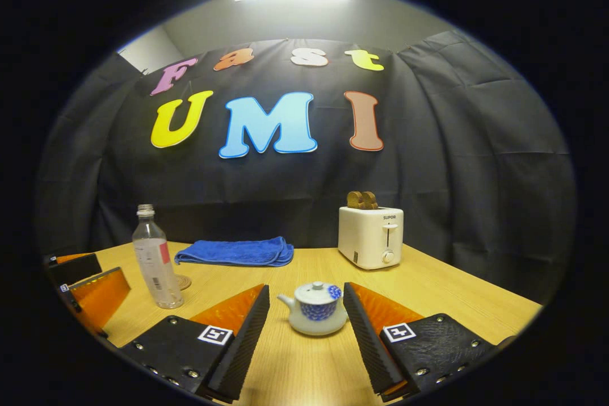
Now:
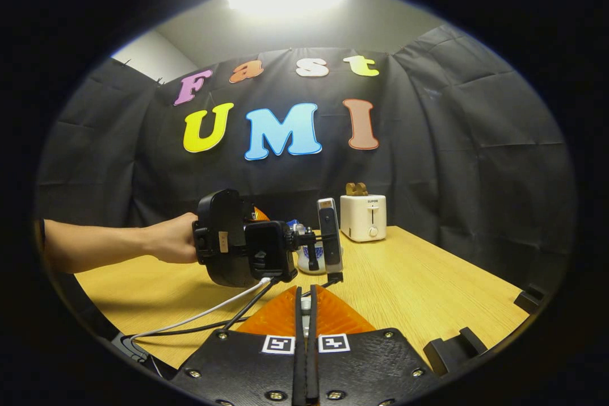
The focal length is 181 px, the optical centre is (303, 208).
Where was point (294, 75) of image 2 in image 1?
[288, 63]
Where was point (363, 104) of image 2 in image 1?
[367, 98]
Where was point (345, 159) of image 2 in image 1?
[344, 162]
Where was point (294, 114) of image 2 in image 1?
[285, 105]
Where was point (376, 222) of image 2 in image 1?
[392, 244]
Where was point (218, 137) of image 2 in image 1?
[190, 129]
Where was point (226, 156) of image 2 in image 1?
[197, 153]
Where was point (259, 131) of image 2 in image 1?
[240, 123]
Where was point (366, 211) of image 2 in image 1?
[381, 230]
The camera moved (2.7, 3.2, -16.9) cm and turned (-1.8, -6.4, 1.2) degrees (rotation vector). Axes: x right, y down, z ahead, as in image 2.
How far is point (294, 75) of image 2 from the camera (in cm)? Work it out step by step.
Same point in image 1: (288, 63)
Lens distortion: too large to triangulate
Estimated depth ≈ 74.7 cm
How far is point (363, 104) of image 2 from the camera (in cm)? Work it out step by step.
Same point in image 1: (367, 98)
Lens distortion: too large to triangulate
Estimated depth ≈ 73.3 cm
